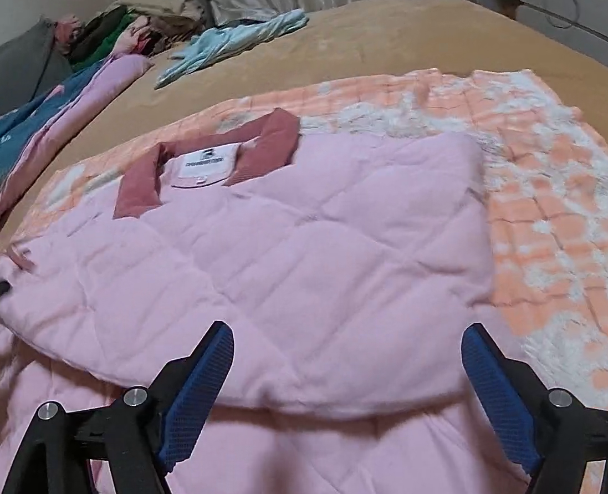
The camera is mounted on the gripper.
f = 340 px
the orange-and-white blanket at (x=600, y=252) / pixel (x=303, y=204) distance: 227 millimeters
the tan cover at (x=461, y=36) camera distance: 600 millimeters
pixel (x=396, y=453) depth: 133 millimeters
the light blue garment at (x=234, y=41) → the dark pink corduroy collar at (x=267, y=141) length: 751 millimeters
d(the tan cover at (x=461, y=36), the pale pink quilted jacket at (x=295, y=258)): 719 millimeters
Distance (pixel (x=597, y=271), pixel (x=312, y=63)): 629 millimeters
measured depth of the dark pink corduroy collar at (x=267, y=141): 337 millimeters
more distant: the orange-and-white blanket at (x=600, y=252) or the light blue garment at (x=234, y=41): the light blue garment
